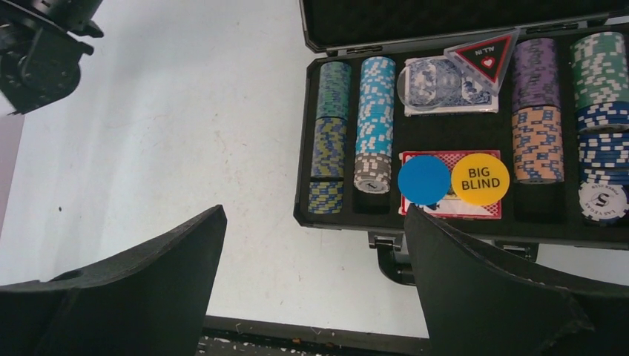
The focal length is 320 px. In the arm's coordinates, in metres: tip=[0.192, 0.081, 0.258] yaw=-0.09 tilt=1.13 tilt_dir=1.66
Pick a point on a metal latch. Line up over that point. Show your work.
Metal latch: pixel (380, 239)
Where the gripper would land: (382, 230)
Gap right in the image ≈ -0.003 m
Gap up in the image ≈ -0.008 m
Image right, in the arm's axes = (cos(yaw), sin(yaw)) = (cos(-0.09), sin(-0.09)) = (0.996, -0.090)
Image up, in the arm's axes = (-sin(yaw), cos(yaw)) = (0.090, 0.996)
Move = gap right × image right + gap up × image up = -0.003 × (0.996, -0.090) + (-0.008) × (0.090, 0.996) = (-0.004, -0.008) m
New position = tip + move = (0.192, 0.081) + (-0.004, -0.008) = (0.188, 0.073) m
Distance to move = √((-0.004)² + (-0.008)²) = 0.009 m
Lined up before moving (within 0.02 m)? 0.009 < 0.02, so yes
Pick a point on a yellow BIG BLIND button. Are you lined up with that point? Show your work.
Yellow BIG BLIND button: pixel (479, 172)
Where the gripper would land: (382, 230)
Gap right in the image ≈ 0.096 m
Gap up in the image ≈ 0.052 m
Image right, in the arm's axes = (cos(yaw), sin(yaw)) = (cos(-0.09), sin(-0.09)) = (0.996, -0.090)
Image up, in the arm's axes = (-sin(yaw), cos(yaw)) = (0.090, 0.996)
Move = gap right × image right + gap up × image up = 0.096 × (0.996, -0.090) + 0.052 × (0.090, 0.996) = (0.100, 0.043) m
New position = tip + move = (0.192, 0.081) + (0.100, 0.043) = (0.292, 0.124) m
Distance to move = √(0.100² + 0.043²) = 0.109 m
Lined up (within 0.02 m)? 0.109 ≥ 0.02, so no
